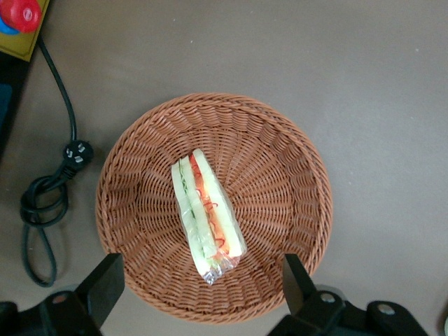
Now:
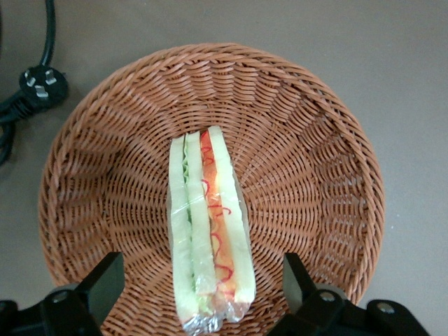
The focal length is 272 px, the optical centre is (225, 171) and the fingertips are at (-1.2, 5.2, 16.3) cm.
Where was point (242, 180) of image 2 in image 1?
[227, 180]
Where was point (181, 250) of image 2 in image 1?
[192, 236]
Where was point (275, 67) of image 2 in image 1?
[224, 101]
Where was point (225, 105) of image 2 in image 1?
[201, 131]
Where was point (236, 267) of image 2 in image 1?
[226, 237]
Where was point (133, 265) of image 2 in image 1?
[170, 258]
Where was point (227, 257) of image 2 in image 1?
[219, 233]
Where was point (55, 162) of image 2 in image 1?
[101, 202]
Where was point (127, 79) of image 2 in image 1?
[131, 137]
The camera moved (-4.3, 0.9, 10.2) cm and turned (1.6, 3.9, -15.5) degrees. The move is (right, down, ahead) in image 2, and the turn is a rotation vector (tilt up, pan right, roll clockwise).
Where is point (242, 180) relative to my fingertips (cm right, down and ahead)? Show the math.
Match in image 1: (227, 180)
Lens distortion: small
With the camera's turn undone = (227, 180) rotated by (-1.6, -3.9, 15.5) degrees = (205, 185)
Disparity in x = 205 - 242 = -37 px
Pixels from centre = 205 - 225 = -20 px
Depth = (focal length * move right - pixels from centre * move ahead) / disparity = (272 * (-4.3) - (-20) * 10.2) / (-37) = (-1169.6 - (-204)) / (-37) = -965.6 / (-37) = 26.1 cm
Right of the camera = (x - centre x) * depth / focal length = (242 - 225) * 26.1 / 272 = 1.6 cm
Down from the camera = (y - centre y) * depth / focal length = (180 - 171) * 26.1 / 272 = 0.9 cm
Offset = (right, down, depth) - fingertips = (1.6, 0.9, 26.1) - (-1.2, 5.2, 16.3) = (2.8, -4.3, 9.8) cm
If I closed now, would that point be between the fingertips? no
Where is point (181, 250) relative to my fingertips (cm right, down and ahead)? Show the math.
Match in image 1: (192, 236)
Lens distortion: small
With the camera's turn undone = (192, 236) rotated by (-1.6, -3.9, 15.5) degrees = (155, 231)
Disparity in x = 155 - 181 = -26 px
Pixels from centre = 155 - 225 = -70 px
Depth = (focal length * move right - pixels from centre * move ahead) / disparity = (272 * (-4.3) - (-70) * 10.2) / (-26) = (-1169.6 - (-714)) / (-26) = -455.6 / (-26) = 17.5 cm
Right of the camera = (x - centre x) * depth / focal length = (181 - 225) * 17.5 / 272 = -2.8 cm
Down from the camera = (y - centre y) * depth / focal length = (250 - 171) * 17.5 / 272 = 5.1 cm
Offset = (right, down, depth) - fingertips = (-2.8, 5.1, 17.5) - (-1.2, 5.2, 16.3) = (-1.6, -0.1, 1.2) cm
If I closed now, would that point be between the fingertips? maybe
